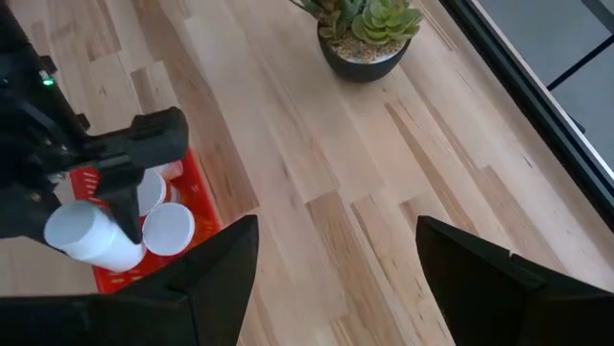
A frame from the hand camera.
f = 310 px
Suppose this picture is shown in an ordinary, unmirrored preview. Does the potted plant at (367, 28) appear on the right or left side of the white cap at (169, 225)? right
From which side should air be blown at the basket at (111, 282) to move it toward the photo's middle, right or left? left
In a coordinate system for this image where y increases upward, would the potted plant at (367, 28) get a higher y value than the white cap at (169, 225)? yes
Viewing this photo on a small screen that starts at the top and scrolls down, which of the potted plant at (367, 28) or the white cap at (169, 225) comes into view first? the potted plant
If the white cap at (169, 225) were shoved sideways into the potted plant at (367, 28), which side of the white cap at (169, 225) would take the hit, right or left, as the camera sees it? right
